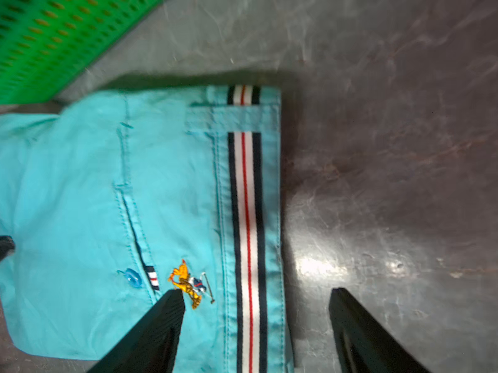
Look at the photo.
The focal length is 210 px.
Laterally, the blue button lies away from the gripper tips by 10.1 centimeters to the left.
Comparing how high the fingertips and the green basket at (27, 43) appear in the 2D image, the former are lower.
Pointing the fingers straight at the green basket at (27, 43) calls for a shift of 15.3 centimeters to the left and 10.5 centimeters up.
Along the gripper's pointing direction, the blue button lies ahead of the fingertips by 5.8 centimeters.
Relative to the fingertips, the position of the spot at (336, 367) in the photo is lower.
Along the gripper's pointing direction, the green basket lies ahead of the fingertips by 10.0 centimeters.
